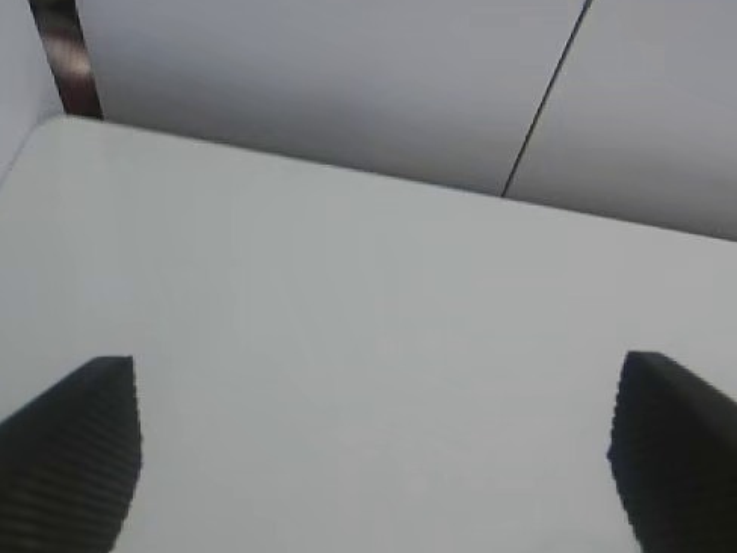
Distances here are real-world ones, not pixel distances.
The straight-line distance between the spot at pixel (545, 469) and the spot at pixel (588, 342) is 11.0 cm.
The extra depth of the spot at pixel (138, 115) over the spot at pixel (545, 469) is 13.7 cm.
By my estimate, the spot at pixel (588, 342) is 60.4 cm from the camera.
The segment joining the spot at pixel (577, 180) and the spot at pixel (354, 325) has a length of 27.5 cm.
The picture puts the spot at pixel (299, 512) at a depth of 50.9 cm.
